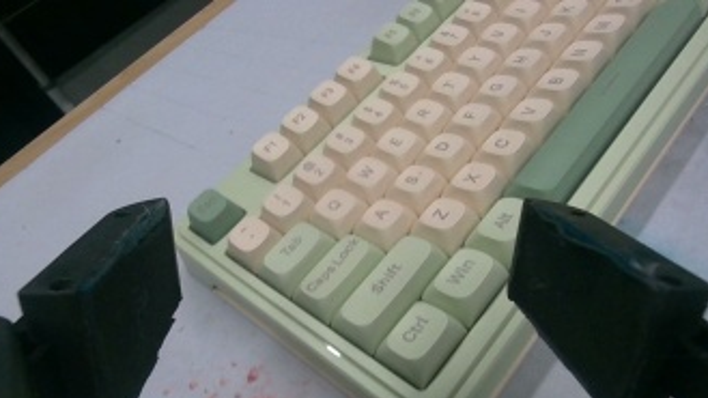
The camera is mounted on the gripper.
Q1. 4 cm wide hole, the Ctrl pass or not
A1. yep

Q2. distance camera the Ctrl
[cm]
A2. Roughly 13.2 cm.

